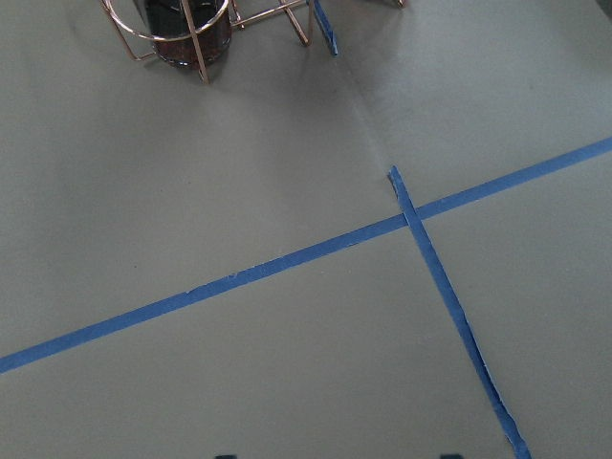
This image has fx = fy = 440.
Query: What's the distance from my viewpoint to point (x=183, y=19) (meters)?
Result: About 0.307m.
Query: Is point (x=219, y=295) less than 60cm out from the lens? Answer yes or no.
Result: Yes.
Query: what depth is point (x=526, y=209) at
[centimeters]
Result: About 33.2cm.
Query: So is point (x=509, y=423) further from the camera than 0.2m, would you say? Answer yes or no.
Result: Yes.
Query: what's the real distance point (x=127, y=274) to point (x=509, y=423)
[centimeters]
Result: About 27.7cm.
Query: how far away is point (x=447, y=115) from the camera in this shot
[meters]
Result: About 0.356m.
